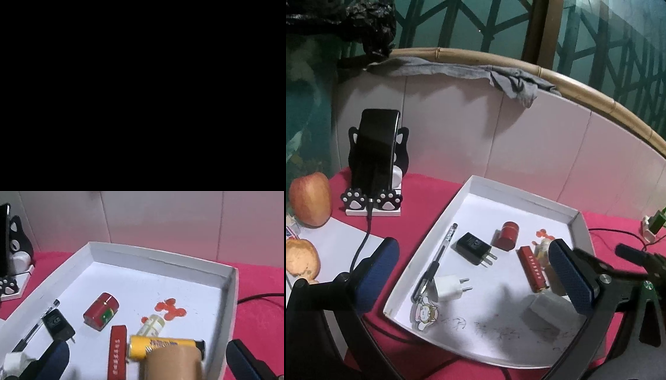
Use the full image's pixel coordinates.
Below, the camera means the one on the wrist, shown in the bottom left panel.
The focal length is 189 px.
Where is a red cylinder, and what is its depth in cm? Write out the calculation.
Position in the image: (102, 311)
Edges: (89, 325), (114, 297)
Size in pixels = √((114 - 89)² + (325 - 297)²) = 38 px
Real size ≈ 4.7 cm
Depth = focal length × real size / size in pixels = 189 × 4.7 / 38 = 23.4 cm
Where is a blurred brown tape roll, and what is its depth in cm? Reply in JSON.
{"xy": [172, 374], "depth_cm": 13.2}
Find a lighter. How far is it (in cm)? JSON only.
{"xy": [117, 358], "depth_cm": 18.3}
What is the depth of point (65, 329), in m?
0.209
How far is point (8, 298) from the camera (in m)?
0.281
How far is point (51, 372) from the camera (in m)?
0.081
